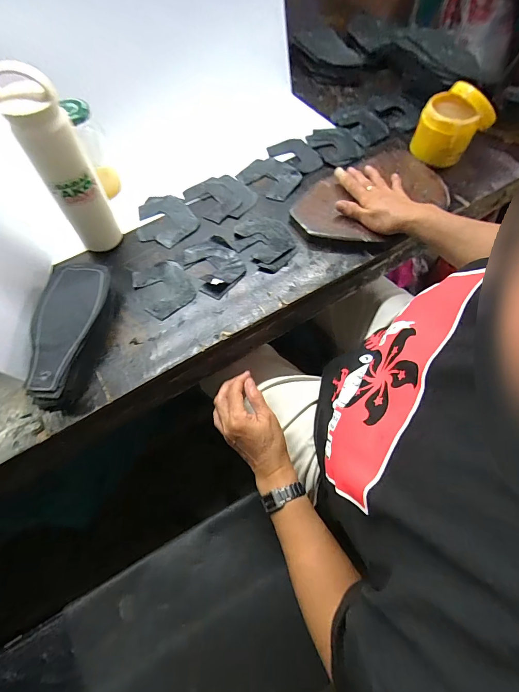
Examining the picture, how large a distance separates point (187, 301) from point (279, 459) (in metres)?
0.259

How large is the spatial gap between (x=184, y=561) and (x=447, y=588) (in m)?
0.493

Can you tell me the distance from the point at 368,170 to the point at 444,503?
0.563m

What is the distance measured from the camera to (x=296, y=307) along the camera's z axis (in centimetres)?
52.7

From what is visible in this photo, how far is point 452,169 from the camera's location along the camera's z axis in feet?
2.058

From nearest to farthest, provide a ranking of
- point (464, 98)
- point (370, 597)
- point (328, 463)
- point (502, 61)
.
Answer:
point (370, 597)
point (328, 463)
point (464, 98)
point (502, 61)

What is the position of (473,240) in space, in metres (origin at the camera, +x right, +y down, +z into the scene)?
(0.286, -0.141, 0.463)

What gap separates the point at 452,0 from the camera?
4.570ft

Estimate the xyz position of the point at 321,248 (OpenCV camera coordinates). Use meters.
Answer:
(0.100, -0.158, 0.560)

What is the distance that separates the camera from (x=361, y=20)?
0.788m

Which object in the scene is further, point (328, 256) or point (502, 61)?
point (502, 61)

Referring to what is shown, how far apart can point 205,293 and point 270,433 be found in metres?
0.225

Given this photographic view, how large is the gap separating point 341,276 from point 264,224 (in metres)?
0.158

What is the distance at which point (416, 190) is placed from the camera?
1.931ft

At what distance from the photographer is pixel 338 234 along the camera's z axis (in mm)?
555

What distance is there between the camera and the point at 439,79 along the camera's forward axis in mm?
654

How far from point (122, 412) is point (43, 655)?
0.376m

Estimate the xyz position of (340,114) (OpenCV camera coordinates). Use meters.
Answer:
(0.165, -0.469, 0.703)

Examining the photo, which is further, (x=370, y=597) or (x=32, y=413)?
(x=32, y=413)

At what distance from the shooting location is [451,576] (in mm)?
169

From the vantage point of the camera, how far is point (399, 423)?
260 mm

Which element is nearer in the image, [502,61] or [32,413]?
[32,413]

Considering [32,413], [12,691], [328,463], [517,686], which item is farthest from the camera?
[12,691]
